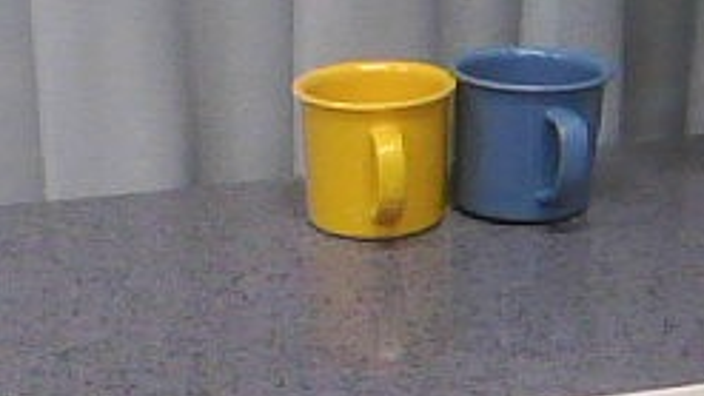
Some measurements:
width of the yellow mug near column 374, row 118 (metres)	0.066
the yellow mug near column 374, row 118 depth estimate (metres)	0.628
